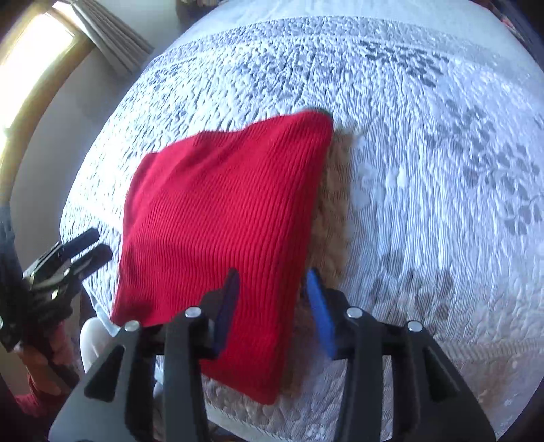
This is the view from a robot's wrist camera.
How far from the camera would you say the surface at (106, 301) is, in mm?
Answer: 246 millimeters
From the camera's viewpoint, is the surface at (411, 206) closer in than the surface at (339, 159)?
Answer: yes
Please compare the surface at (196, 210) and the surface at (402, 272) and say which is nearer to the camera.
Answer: the surface at (402, 272)
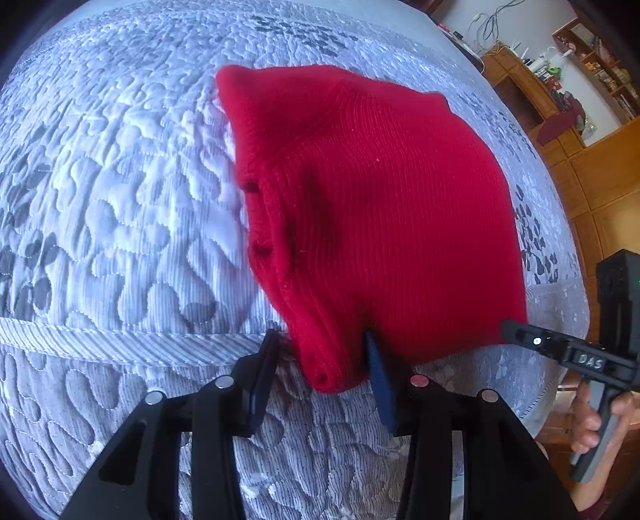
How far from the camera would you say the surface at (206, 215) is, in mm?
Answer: 120 millimeters
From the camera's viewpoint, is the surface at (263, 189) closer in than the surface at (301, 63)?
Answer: yes
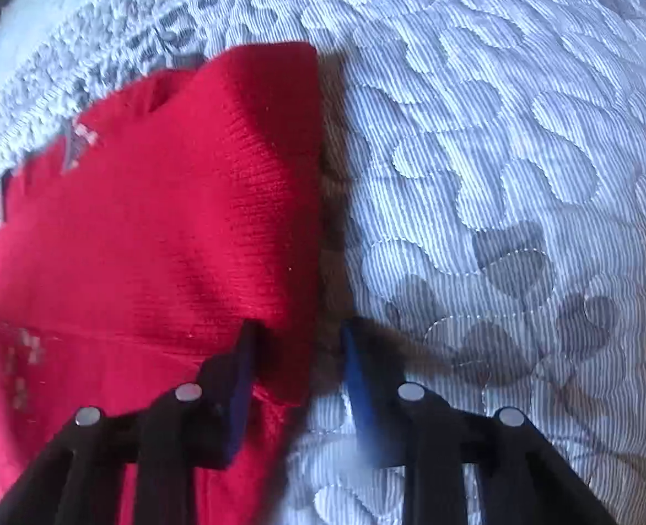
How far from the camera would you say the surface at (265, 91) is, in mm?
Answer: 114 millimeters
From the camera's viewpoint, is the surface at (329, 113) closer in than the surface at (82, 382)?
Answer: yes
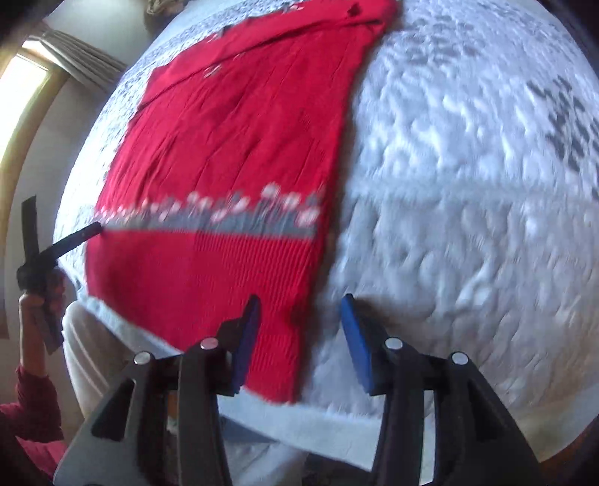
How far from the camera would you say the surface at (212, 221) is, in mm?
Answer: 166 millimeters
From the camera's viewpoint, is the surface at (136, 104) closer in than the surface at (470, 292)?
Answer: no
